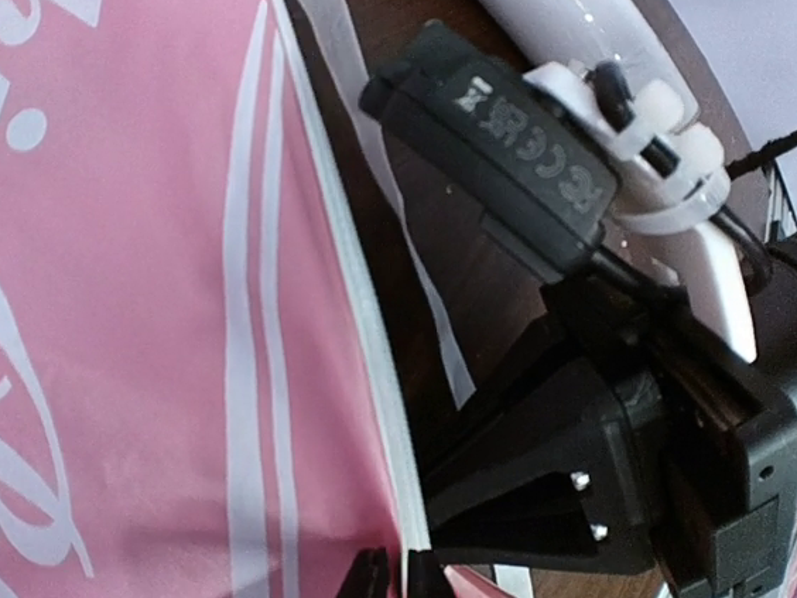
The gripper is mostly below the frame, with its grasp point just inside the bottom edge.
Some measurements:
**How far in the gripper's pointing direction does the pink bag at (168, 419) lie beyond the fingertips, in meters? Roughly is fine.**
roughly 0.02 meters

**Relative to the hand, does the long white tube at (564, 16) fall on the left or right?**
right

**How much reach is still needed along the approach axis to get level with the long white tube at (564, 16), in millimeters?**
roughly 156 millimeters

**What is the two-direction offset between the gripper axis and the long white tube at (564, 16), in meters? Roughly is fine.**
0.08 meters to the right, then 0.14 meters up

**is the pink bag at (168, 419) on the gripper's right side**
no

